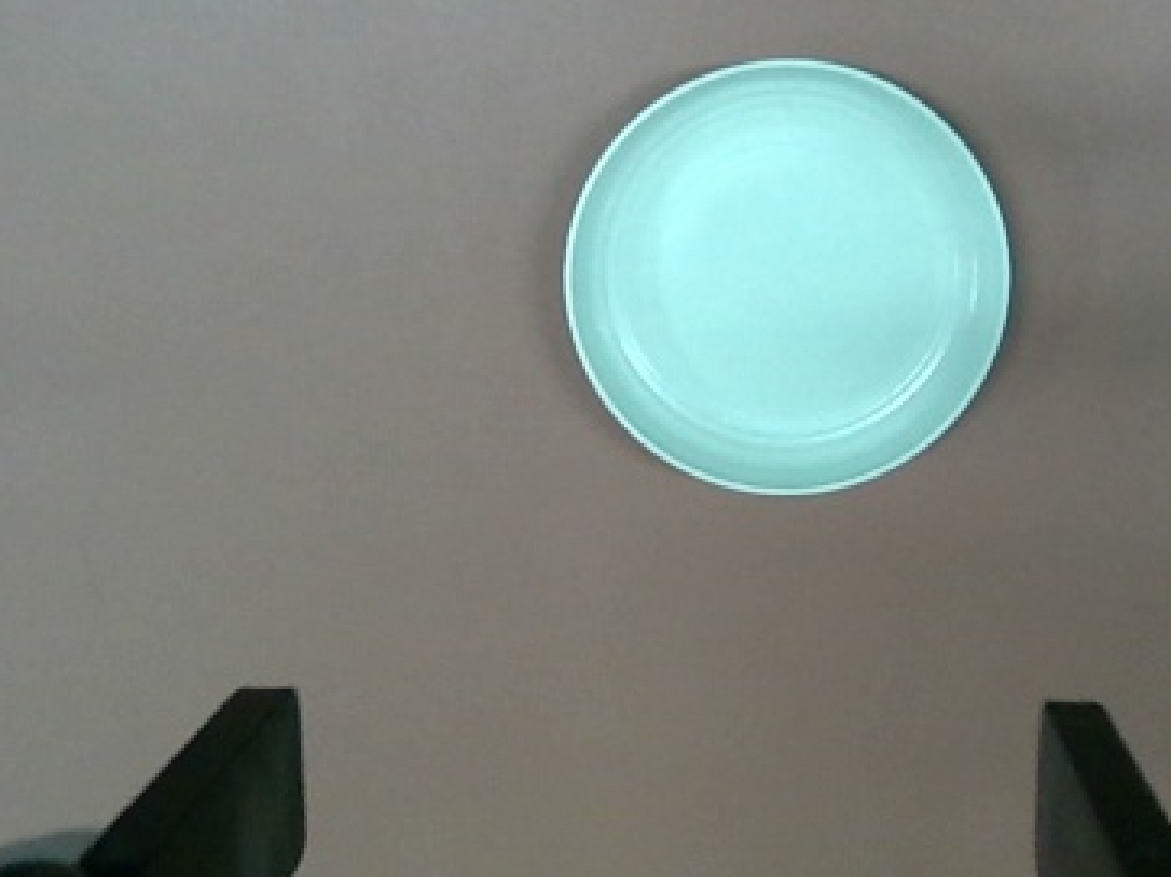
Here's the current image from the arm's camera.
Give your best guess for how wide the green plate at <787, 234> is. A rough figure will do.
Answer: 8 inches or so.
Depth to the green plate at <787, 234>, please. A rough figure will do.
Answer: The green plate at <787, 234> sits about 23 inches away.
